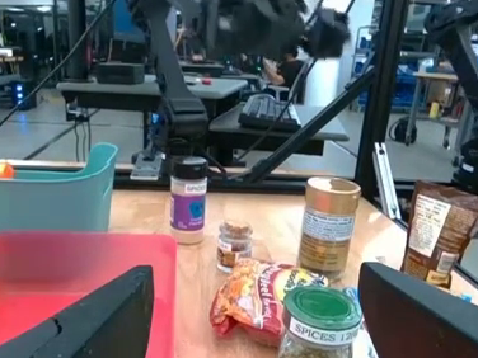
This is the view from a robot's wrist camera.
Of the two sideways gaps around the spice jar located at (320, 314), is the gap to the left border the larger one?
yes

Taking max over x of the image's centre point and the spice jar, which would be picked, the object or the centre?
the object

